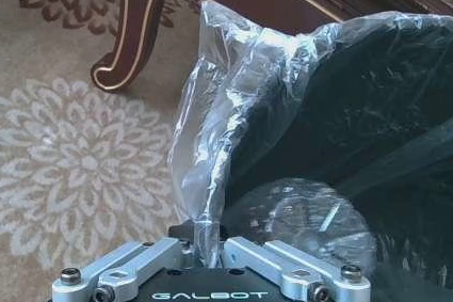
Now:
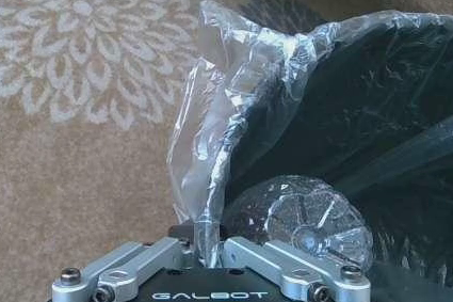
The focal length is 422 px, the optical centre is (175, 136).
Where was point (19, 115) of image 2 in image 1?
[37, 271]
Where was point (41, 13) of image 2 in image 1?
[54, 171]
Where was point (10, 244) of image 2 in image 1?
out of view
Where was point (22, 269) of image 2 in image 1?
out of view
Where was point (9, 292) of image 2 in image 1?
out of view
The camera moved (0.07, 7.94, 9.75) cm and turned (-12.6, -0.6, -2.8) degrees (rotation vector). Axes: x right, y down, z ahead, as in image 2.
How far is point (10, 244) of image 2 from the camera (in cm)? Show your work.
In image 1: out of view, so can't triangulate
Estimated depth ≈ 49.1 cm
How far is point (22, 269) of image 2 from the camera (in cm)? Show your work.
In image 1: out of view, so can't triangulate
Estimated depth ≈ 48.6 cm
